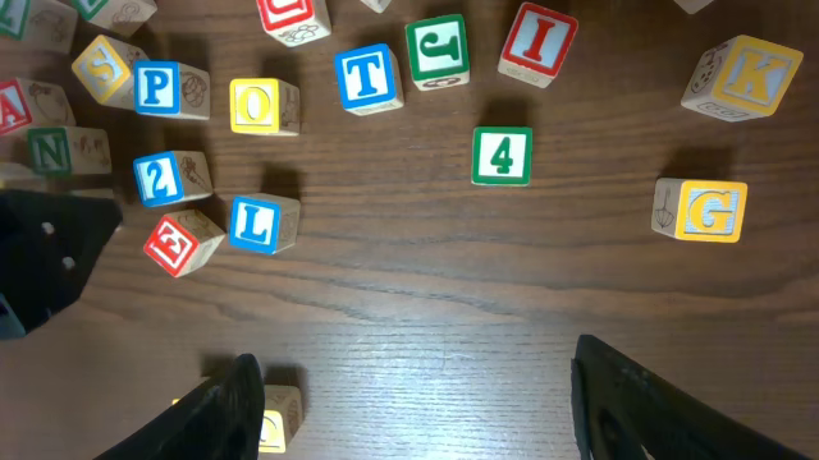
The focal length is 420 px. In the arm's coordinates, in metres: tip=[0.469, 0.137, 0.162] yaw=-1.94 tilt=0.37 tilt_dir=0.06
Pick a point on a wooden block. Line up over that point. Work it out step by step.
Wooden block: at (698, 205)
Spot straight below the gripper: (449, 258)
Gap right in the picture ~ 0.125 m
Gap up in the picture ~ 0.037 m
Picture right, in the arm's axes = (cos(yaw), sin(yaw)) = (cos(-1.94), sin(-1.94)) = (-0.361, -0.933)
Picture up, in the arm's axes = (-sin(yaw), cos(yaw)) = (0.933, -0.361)
Move = gap right * picture right + gap up * picture up = 0.125 * (-0.361, -0.933) + 0.037 * (0.933, -0.361) = (-0.011, -0.130) m
Target = tip + move = (0.469, 0.137) + (-0.011, -0.130) = (0.458, 0.007) m
Distance to move = sqrt((-0.011)**2 + (-0.130)**2) = 0.130 m
Lined up before the move (within 0.02 m)? 0.130 >= 0.02, so no
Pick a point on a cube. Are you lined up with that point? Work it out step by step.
Cube: at (502, 145)
Spot straight below the gripper: (449, 258)
Gap right in the picture ~ 0.029 m
Gap up in the picture ~ 0.067 m
Picture right, in the arm's axes = (cos(yaw), sin(yaw)) = (cos(-1.94), sin(-1.94)) = (-0.361, -0.933)
Picture up, in the arm's axes = (-sin(yaw), cos(yaw)) = (0.933, -0.361)
Move = gap right * picture right + gap up * picture up = 0.029 * (-0.361, -0.933) + 0.067 * (0.933, -0.361) = (0.052, -0.051) m
Target = tip + move = (0.469, 0.137) + (0.052, -0.051) = (0.521, 0.086) m
Distance to move = sqrt(0.052**2 + (-0.051)**2) = 0.073 m
Lined up (within 0.02 m)? 0.073 >= 0.02, so no
